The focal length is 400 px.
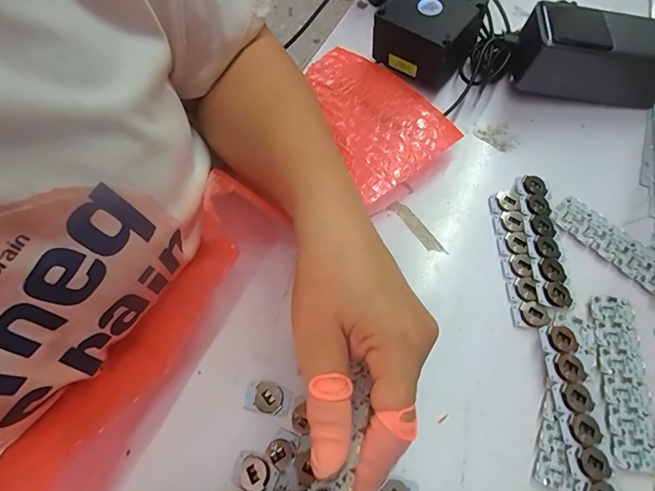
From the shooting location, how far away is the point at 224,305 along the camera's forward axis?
0.975ft

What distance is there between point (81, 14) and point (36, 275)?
0.117m

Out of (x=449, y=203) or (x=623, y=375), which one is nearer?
(x=623, y=375)

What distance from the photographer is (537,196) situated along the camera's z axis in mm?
312

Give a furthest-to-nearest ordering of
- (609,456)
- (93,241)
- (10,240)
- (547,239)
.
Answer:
(547,239), (609,456), (93,241), (10,240)

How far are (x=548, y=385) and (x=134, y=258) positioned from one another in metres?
0.258

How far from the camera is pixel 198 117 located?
31.8 cm

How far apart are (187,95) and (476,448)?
1.009 ft

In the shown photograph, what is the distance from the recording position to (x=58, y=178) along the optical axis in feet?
0.584

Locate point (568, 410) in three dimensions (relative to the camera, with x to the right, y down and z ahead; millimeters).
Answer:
(149, 102, 244)

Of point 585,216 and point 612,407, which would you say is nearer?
point 612,407

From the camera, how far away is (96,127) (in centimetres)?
18.7

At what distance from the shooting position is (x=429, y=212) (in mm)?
321

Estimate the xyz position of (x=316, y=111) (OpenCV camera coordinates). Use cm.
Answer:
(-0.7, -9.5, 28.8)

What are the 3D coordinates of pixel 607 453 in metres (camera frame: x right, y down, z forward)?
(0.168, 0.125, 0.236)

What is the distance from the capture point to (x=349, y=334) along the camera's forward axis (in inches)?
7.75

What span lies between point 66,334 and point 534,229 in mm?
305

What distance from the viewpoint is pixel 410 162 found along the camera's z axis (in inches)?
12.14

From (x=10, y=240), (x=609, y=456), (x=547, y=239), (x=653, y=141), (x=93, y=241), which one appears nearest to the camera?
(x=10, y=240)

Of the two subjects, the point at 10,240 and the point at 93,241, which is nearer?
the point at 10,240

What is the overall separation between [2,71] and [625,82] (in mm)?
410

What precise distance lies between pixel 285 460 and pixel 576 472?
0.568 feet

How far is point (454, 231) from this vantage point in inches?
12.28
